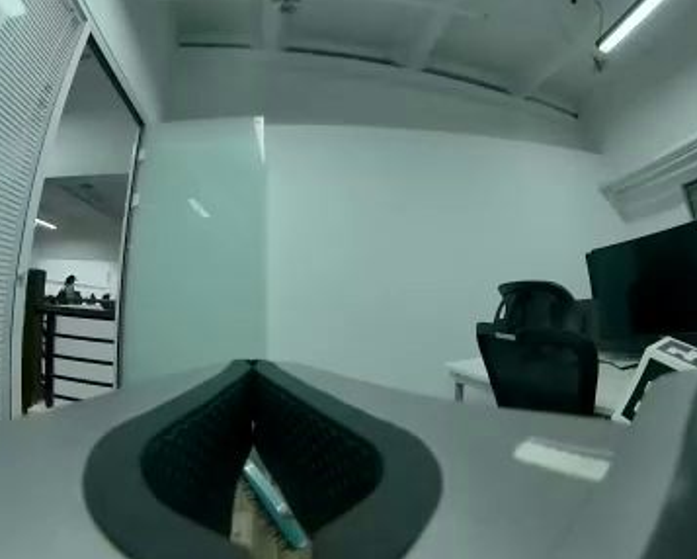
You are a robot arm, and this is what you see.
Tell me the distance from the camera to the surface at (145,370). -> Looks like 5ft.
Is the gap between the camera and the surface at (379,219) smaller than 13ft? True or false? -> True
What's the straight distance from the surface at (379,219) over to the surface at (112,153)? -> That's roughly 8ft.
How far would I have to move to get from the surface at (319,350) to the surface at (280,118) in a straight line? -> It's about 6ft.
How far is the surface at (319,350) from where the picture was taken? -> I'd estimate 7ft.
